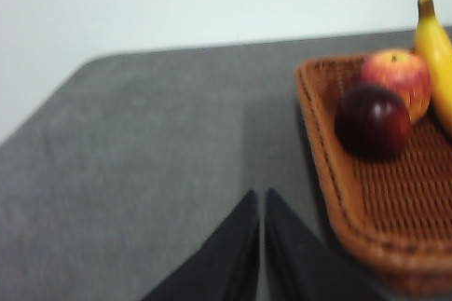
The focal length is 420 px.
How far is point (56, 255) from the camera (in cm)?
31.1
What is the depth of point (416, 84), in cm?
38.3
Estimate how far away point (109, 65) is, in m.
0.68
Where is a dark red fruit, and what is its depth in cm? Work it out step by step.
Pixel: (372, 125)
Opposite edges: (337, 115), (410, 127)
Apparent span = √((410 - 337)² + (127 - 115)²) = 74 px
True span ≈ 6.1 cm
Depth = focal length · true span / apparent span = 420 · 6.1 / 74 = 34.6 cm
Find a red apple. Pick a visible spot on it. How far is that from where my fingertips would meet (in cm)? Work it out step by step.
Where the fingertips would meet: at (265, 201), depth ≈ 12.3 cm
Red apple: at (397, 69), depth ≈ 38.5 cm
Forward = object depth - fingertip depth = 38.5 - 12.3 = 26.2 cm
Right of the fingertips ≈ 12.2 cm
Down from the fingertips ≈ -5.8 cm
Distance = √(forward² + right² + down²) = √(26.2² + 12.2² + (-5.8)²) = 29.5 cm
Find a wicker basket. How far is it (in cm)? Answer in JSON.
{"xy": [438, 225], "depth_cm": 29.6}
